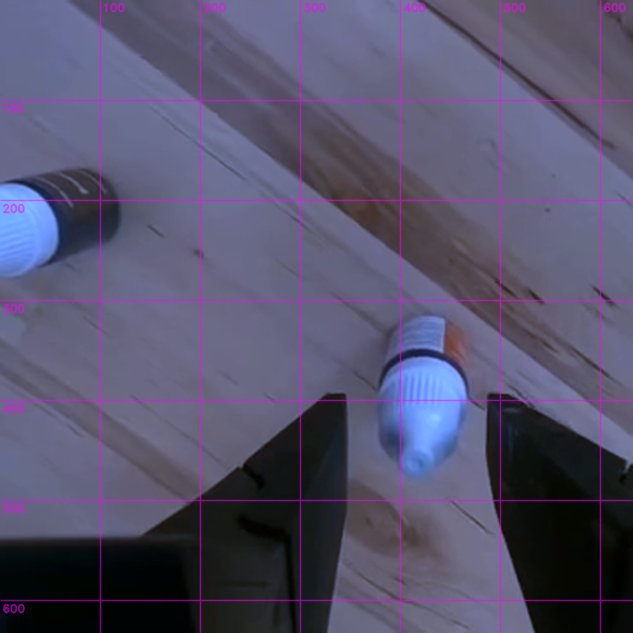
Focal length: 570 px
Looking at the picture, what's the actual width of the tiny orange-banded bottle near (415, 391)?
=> Approximately 1.8 cm.
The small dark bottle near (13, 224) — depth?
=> Approximately 10.7 cm.
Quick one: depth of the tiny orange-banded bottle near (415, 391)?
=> Approximately 10.6 cm.
